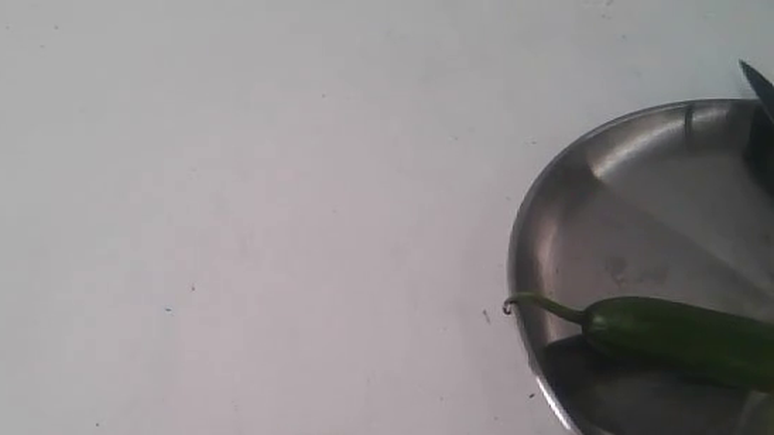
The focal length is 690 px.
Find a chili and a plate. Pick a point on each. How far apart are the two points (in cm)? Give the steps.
Chili: pixel (675, 336), depth ≈ 27.7 cm
Plate: pixel (576, 184), depth ≈ 33.9 cm
Gap in the image plane ≈ 7.3 cm
Depth gap = 33.9 - 27.7 = 6.2 cm
Total distance = √(gap in the image plane² + depth gap²) = √(7.3² + 6.2²) = 9.6 cm
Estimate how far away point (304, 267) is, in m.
0.331
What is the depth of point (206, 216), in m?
0.352
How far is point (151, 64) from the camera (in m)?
0.428
